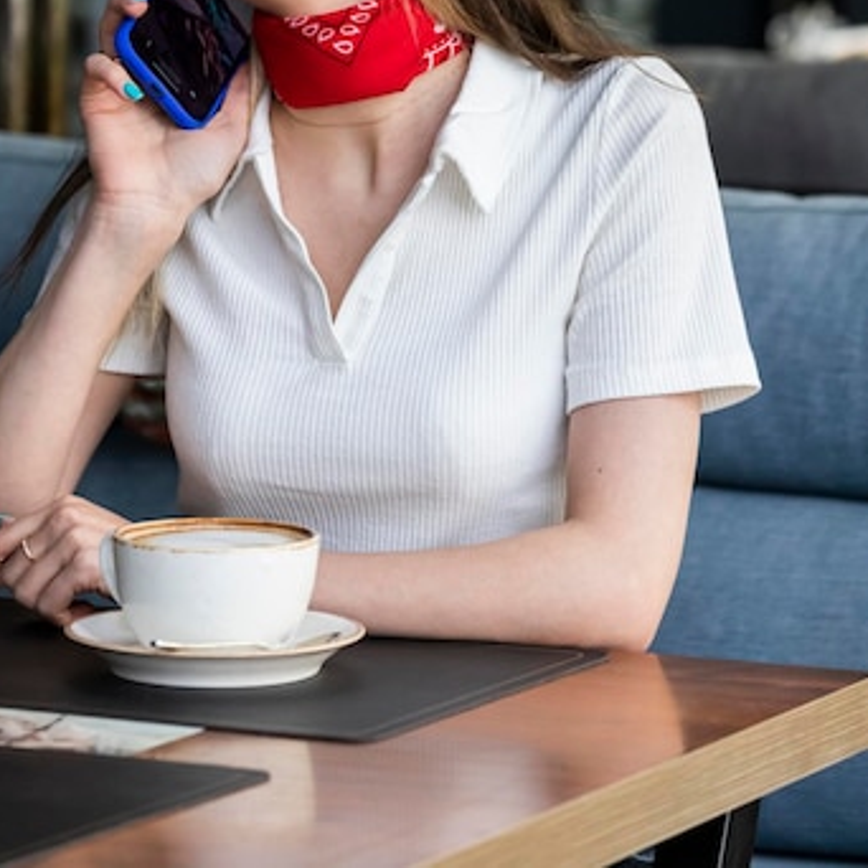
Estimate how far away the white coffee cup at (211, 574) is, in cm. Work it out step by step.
Opposite edges: (101, 573), (316, 573)
Real size: about 11.3 cm
Apparent size = 316 - 101 = 215 px
Focal length: about 4660 px
Distance from the camera = focal length * real size / apparent size = 4660 * 11.3 / 215 = 244.9 cm
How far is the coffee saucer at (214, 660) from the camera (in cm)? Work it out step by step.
Opposite edges: (64, 634), (365, 634)
Real size: about 15.8 cm
Apparent size = 365 - 64 = 301 px
Distance from the camera = focal length * real size / apparent size = 4660 * 15.8 / 301 = 244.6 cm
